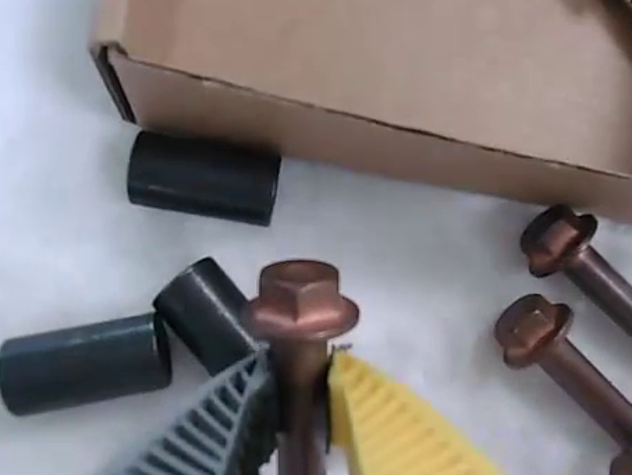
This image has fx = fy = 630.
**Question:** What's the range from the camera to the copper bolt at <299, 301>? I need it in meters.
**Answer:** Maybe 0.109 meters.

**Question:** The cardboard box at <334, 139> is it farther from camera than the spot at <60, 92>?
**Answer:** No.

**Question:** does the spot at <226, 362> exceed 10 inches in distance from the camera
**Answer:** No.

